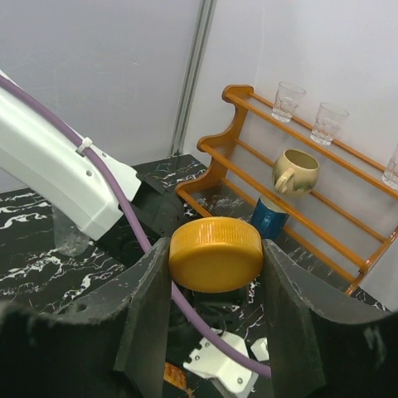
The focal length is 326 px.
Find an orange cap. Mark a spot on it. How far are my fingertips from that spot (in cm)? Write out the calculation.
Where the fingertips would meet: at (217, 245), depth ≈ 14.9 cm
Orange cap: at (216, 253), depth ≈ 11.9 cm
Forward = object depth - fingertip depth = 11.9 - 14.9 = -3.0 cm
Right of the fingertips ≈ 0.0 cm
Down from the fingertips ≈ -0.1 cm
Distance = √(forward² + right² + down²) = √((-3.0)² + 0.0² + (-0.1)²) = 3.0 cm
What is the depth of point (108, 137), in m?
0.919
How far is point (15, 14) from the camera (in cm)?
61.4
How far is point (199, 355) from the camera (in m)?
0.363
